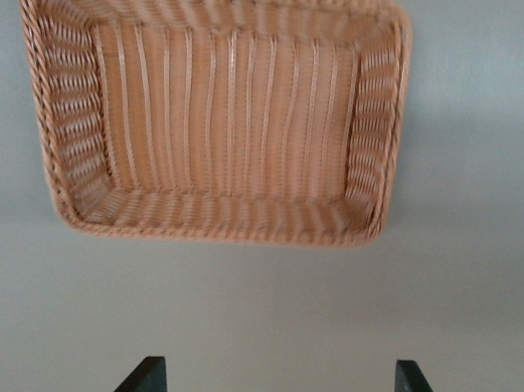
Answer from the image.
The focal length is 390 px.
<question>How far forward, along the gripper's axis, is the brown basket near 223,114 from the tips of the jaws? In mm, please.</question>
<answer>279</answer>
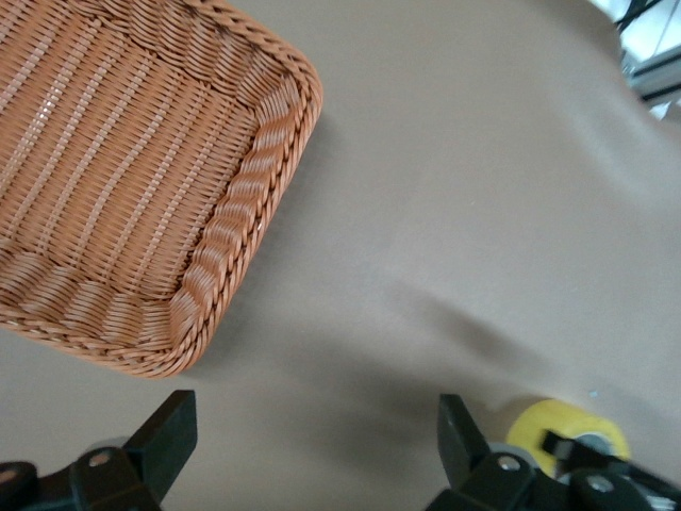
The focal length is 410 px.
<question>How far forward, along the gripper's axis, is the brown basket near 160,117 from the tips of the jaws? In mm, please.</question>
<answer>165</answer>
